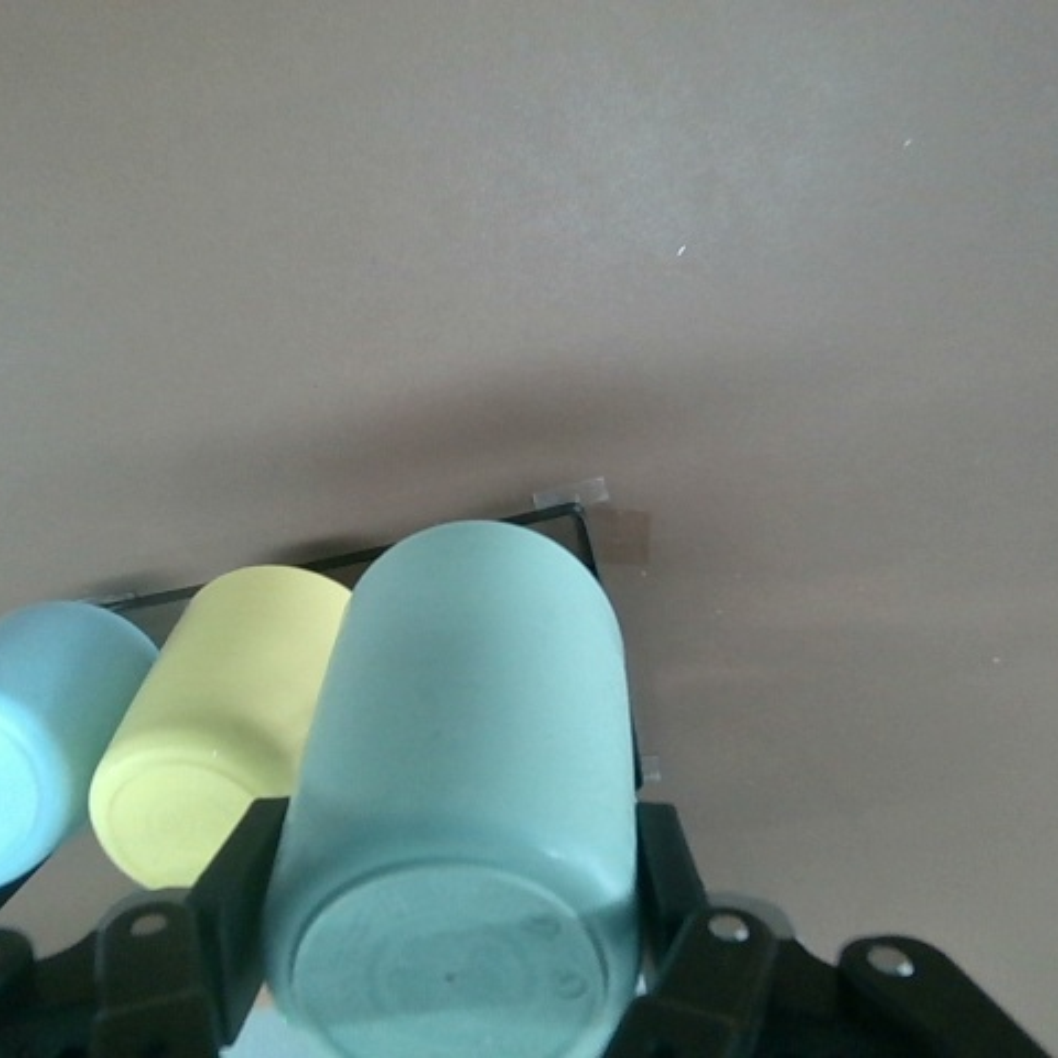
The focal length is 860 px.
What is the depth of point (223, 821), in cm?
21.9
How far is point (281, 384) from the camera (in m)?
0.347
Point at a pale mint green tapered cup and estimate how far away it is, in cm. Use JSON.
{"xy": [455, 904], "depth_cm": 12.4}
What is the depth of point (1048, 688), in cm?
36.9
